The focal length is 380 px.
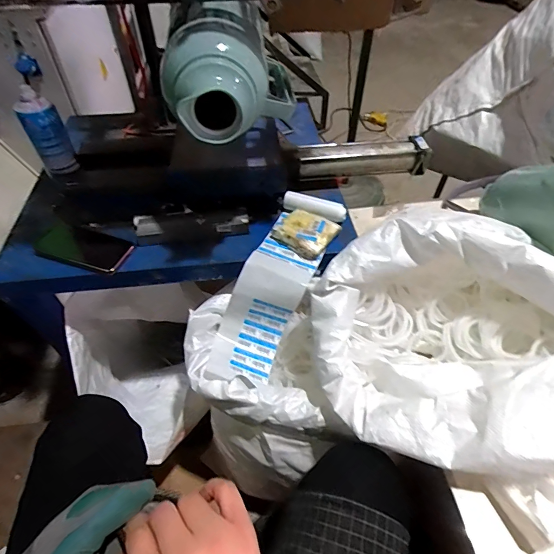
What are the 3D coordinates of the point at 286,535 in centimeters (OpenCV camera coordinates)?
(1.2, 32.8, 47.7)

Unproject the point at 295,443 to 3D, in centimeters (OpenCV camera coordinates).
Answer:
(3.0, 27.2, 61.4)

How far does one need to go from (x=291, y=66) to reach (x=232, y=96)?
167.0 cm

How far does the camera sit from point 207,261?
2.168 ft

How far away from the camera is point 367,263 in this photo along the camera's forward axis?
552 mm

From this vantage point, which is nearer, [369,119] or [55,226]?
[55,226]

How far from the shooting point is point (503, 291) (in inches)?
23.21

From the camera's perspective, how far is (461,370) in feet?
1.695

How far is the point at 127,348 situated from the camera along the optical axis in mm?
1187

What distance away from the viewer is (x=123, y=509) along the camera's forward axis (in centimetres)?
30.9

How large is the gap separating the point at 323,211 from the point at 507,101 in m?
0.596

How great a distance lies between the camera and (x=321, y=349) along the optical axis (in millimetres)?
543

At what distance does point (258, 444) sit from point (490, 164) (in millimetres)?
1005

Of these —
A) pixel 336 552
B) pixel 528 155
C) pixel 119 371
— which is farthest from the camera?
pixel 119 371

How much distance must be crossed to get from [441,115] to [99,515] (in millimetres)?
1156

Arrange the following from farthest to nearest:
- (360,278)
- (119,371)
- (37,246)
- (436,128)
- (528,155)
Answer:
(119,371), (436,128), (528,155), (37,246), (360,278)

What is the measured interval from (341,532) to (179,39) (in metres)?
0.663

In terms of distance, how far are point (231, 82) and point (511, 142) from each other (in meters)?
0.757

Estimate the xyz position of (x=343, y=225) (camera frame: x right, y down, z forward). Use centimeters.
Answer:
(13.0, -10.1, 73.9)

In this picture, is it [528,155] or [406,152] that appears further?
[528,155]

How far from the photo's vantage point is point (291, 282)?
0.642m

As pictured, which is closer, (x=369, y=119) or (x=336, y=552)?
(x=336, y=552)

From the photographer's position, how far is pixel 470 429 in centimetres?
45.7
